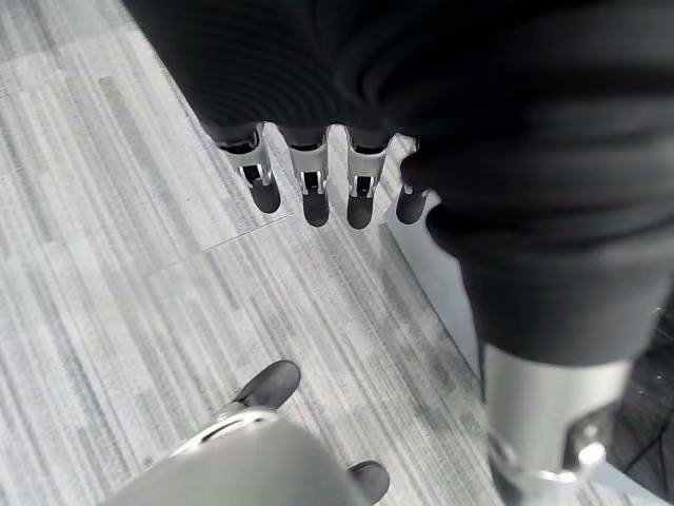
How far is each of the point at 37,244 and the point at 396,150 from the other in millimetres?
684

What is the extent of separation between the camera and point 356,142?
0.389 feet

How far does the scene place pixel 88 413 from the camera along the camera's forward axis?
1.705 feet

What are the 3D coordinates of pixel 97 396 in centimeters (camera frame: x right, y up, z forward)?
(-39.3, -19.8, 52.6)

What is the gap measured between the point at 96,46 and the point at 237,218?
43.7 cm

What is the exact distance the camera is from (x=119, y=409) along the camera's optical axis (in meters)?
0.528

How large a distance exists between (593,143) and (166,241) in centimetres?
64.7

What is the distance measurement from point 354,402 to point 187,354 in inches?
11.71

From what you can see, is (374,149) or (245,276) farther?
(245,276)

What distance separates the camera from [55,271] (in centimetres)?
54.9

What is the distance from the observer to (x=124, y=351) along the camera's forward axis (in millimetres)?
545

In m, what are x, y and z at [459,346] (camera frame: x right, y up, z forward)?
(0.219, -0.139, 0.622)

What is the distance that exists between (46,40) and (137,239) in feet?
1.430

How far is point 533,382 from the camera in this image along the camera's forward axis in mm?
62

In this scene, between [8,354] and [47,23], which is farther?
[47,23]

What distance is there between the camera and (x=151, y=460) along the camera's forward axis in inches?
20.52

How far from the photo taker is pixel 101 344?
0.542m

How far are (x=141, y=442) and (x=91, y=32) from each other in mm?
766

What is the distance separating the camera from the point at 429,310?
2.118 ft

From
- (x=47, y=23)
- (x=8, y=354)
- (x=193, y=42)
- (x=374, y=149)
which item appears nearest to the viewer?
(x=193, y=42)

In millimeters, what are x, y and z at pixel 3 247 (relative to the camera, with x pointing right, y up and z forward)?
(-563, 42, 540)

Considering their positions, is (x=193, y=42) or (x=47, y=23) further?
(x=47, y=23)

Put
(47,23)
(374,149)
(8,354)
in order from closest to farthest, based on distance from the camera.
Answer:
(374,149)
(8,354)
(47,23)
